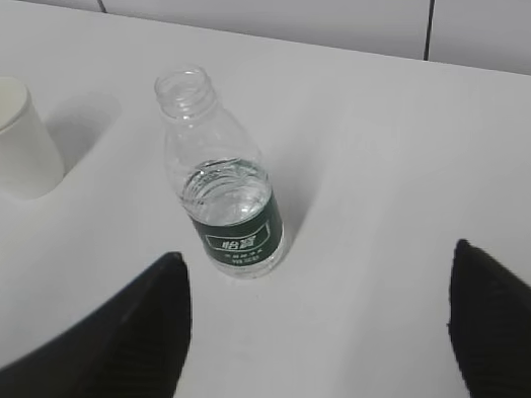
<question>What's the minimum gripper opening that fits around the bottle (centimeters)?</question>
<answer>5.6</answer>
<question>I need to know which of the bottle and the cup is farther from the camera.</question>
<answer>cup</answer>
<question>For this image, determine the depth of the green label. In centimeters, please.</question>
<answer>33.3</answer>
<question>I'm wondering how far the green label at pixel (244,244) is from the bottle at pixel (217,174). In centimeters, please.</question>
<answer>6.1</answer>
